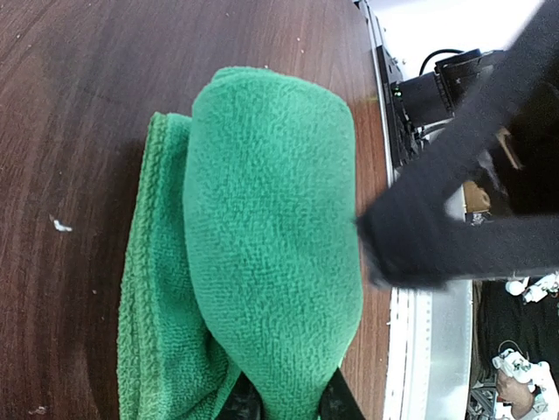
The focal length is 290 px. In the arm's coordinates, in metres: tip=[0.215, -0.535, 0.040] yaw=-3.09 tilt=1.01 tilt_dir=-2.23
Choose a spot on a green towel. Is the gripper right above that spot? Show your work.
Green towel: pixel (241, 280)
Where the gripper would land: (232, 356)
Gap right in the picture ≈ -0.032 m, ignoring height (the point only appears right of the landing spot because of the viewpoint)
Gap up in the picture ≈ 0.031 m
Picture right, in the arm's axes = (cos(yaw), sin(yaw)) = (cos(-3.09), sin(-3.09)) = (-0.999, -0.052)
Picture up, in the arm's axes = (-sin(yaw), cos(yaw)) = (0.052, -0.999)
Move = gap right * picture right + gap up * picture up = -0.032 * (-0.999, -0.052) + 0.031 * (0.052, -0.999) = (0.034, -0.029) m
Target = tip + move = (0.215, -0.535) + (0.034, -0.029) = (0.249, -0.564) m
Length of the move = sqrt(0.034^2 + (-0.029)^2) = 0.045 m
Lined up (within 0.02 m)? 0.045 >= 0.02, so no
